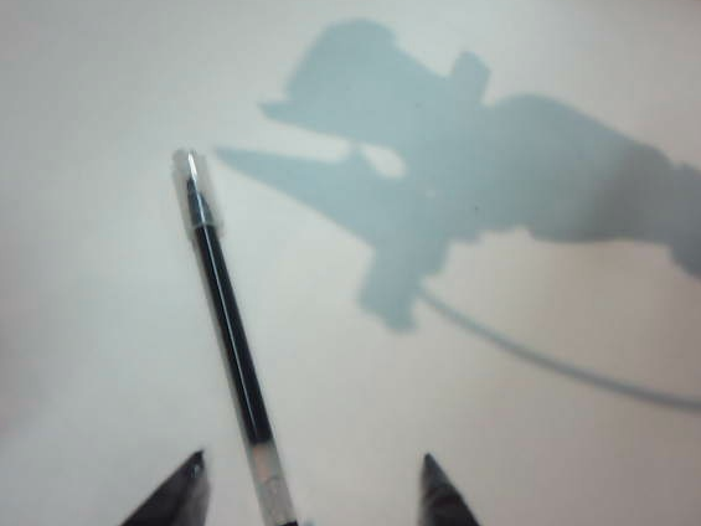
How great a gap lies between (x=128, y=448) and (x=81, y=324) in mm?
43

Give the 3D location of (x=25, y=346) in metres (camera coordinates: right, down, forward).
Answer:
(-0.098, 0.025, 0.174)

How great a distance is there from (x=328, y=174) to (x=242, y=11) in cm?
10.8

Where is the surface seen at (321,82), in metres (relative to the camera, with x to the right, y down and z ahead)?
(-0.013, -0.085, 0.263)

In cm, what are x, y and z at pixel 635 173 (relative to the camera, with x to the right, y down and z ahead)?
(13.9, -4.4, 27.1)

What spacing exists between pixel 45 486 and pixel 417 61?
0.238 metres

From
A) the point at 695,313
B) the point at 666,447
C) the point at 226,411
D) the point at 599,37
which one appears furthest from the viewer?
the point at 599,37

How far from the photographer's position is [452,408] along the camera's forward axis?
0.618 feet

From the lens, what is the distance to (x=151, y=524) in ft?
0.259

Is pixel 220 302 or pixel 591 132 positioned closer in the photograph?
pixel 220 302

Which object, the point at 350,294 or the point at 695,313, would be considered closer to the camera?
the point at 350,294

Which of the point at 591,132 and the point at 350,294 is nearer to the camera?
the point at 350,294

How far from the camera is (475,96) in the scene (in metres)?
0.279

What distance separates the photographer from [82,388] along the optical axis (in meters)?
0.171

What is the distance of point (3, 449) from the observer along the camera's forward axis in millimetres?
158

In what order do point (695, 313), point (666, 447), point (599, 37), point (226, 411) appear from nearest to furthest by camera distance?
point (226, 411)
point (666, 447)
point (695, 313)
point (599, 37)

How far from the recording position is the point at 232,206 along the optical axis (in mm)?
216

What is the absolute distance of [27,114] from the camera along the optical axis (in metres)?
0.221

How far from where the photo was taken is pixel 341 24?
11.40 inches

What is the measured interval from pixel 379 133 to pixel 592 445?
0.498 ft

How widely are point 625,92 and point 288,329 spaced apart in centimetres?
23.6

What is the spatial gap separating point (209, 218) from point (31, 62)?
0.354 feet

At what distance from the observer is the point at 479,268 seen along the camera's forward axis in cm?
22.2
